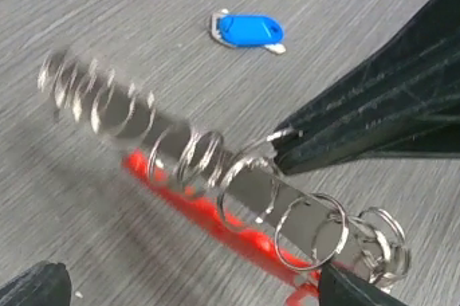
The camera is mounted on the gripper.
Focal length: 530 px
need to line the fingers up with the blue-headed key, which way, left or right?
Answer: right
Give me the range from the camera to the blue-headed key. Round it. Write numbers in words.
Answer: thirty-two centimetres
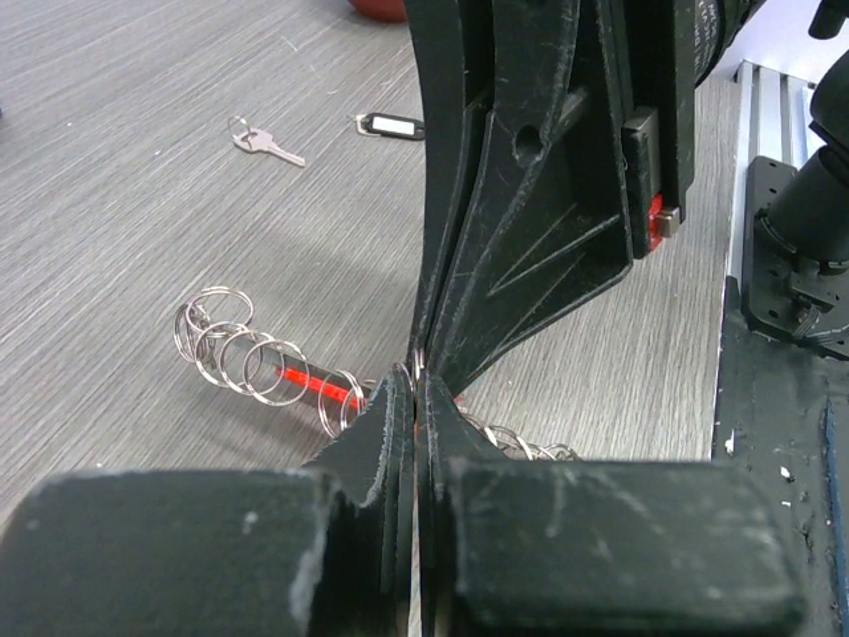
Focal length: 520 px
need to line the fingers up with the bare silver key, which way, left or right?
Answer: left
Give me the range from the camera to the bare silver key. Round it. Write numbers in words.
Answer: thirty-five centimetres
